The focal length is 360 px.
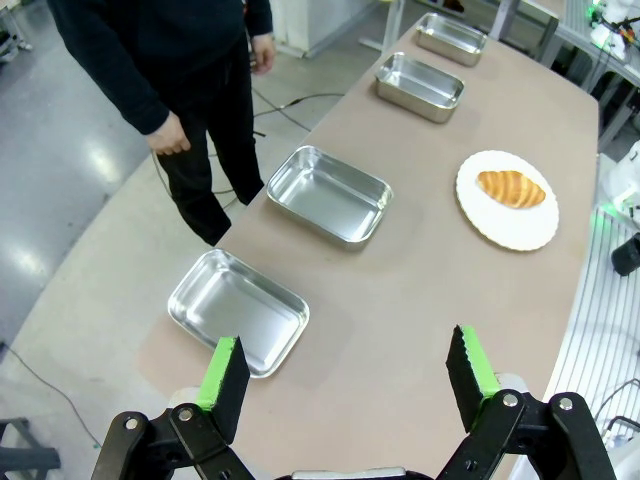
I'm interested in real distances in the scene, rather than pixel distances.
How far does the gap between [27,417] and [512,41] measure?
13.377 ft

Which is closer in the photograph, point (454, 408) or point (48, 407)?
point (454, 408)

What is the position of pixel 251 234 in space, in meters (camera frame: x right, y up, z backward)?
(-0.115, 0.018, -0.597)

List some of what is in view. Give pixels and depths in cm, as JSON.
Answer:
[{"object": "croissant", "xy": [510, 187], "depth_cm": 60.9}]

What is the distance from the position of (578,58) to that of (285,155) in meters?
2.068

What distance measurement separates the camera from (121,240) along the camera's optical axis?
1.594 metres

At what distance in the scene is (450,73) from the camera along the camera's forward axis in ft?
2.612

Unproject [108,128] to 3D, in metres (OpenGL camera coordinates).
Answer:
(-1.312, 0.725, -1.904)

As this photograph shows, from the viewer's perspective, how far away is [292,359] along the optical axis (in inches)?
20.13

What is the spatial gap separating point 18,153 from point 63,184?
0.682 meters

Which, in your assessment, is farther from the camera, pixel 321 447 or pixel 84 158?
pixel 84 158

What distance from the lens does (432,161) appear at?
0.671 meters

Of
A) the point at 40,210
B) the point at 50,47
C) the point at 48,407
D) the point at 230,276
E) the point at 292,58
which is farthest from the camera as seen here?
the point at 50,47

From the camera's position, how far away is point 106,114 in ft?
6.424

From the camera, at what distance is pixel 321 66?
82.18 inches

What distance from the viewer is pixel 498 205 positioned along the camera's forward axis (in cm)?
62.2

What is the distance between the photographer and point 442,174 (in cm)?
65.8

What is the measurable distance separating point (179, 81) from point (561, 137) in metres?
0.909
